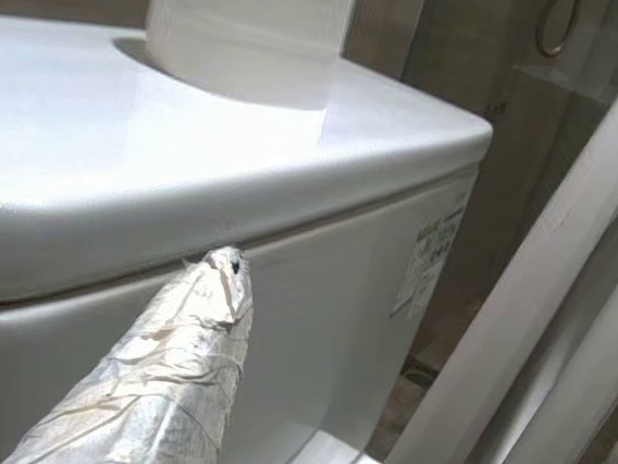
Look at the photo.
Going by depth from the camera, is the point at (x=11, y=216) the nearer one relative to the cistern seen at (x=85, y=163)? yes
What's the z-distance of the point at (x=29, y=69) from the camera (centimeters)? Roughly 28.6 centimeters from the viewpoint.
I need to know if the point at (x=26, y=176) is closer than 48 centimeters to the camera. yes
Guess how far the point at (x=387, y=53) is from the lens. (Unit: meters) Roughly 0.841 meters.
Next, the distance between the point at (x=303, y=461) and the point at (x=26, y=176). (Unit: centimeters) ~31.5 centimeters
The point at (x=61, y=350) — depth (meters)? I'd estimate 0.203 meters.
